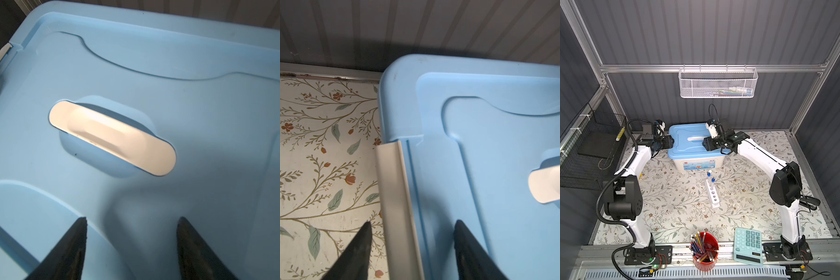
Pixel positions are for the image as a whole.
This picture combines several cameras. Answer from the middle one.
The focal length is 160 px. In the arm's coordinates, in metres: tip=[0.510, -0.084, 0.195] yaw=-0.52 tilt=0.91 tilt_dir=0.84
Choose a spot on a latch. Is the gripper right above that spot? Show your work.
Latch: at (392, 184)
Going straight down, the gripper lands at: (411, 230)
Gap right in the picture ≈ -0.013 m
Gap up in the picture ≈ 0.025 m
Picture right, in the arm's axes = (cos(yaw), sin(yaw)) = (cos(-0.52), sin(-0.52)) = (0.868, -0.497)
Picture up, in the arm's axes = (-sin(yaw), cos(yaw)) = (0.497, 0.868)
Move = gap right × picture right + gap up × picture up = -0.013 × (0.868, -0.497) + 0.025 × (0.497, 0.868) = (0.001, 0.028) m
Target = tip + move = (0.510, -0.084) + (0.001, 0.028) = (0.511, -0.056) m
Length of the move = √(0.001² + 0.028²) = 0.028 m
Lined up (within 0.02 m)? 0.028 ≥ 0.02, so no
